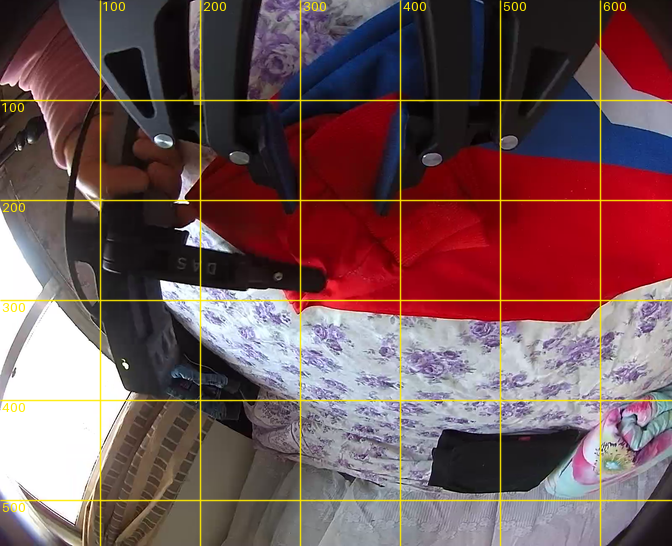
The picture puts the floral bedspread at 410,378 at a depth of 26.8 centimeters.
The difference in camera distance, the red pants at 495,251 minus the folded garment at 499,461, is -17.7 centimeters.
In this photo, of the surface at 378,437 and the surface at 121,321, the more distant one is the surface at 378,437.
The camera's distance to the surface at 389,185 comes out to 9.2 centimeters.
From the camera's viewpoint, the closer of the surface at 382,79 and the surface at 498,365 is the surface at 382,79.
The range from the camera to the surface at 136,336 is 10.7 centimeters.
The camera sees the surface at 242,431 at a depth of 81.5 centimeters.
